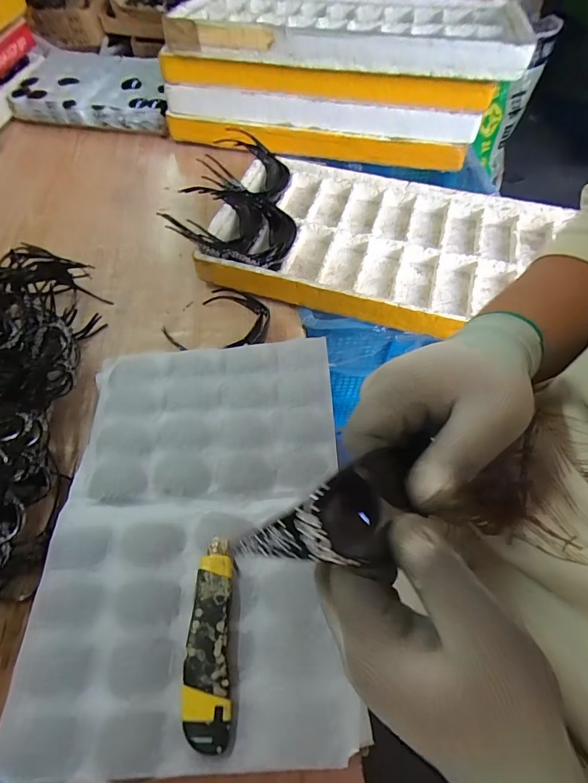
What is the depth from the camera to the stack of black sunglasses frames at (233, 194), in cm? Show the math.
Edge pixels: (185, 187), (280, 268)
Real size across the line of sight ≈ 24.4 cm
Size in the image = √((280 − 185)² + (268 − 187)²) = 125 px
Focal length ≈ 410 px
Depth = focal length × real size ÷ size in the image = 410 × 24.4 ÷ 125 = 80.0 cm
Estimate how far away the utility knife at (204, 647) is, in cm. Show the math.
Edge pixels: (211, 541), (210, 755)
Real size across the line of sight ≈ 18.9 cm
Size in the image = √((211 − 210)² + (755 − 541)²) = 214 px
Depth = focal length × real size ÷ size in the image = 410 × 18.9 ÷ 214 = 36.2 cm
